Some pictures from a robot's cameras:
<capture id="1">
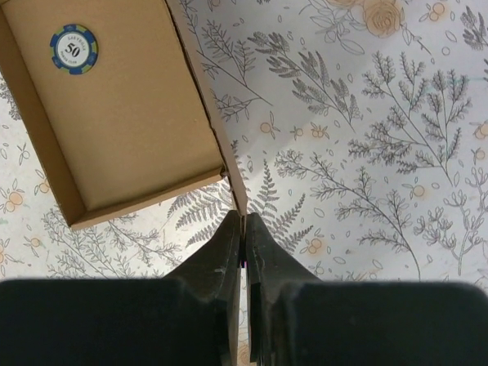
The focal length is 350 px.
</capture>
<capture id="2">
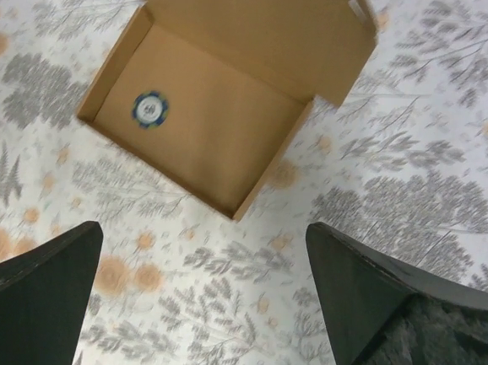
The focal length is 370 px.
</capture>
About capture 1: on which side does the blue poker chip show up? left
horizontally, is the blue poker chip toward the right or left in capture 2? left
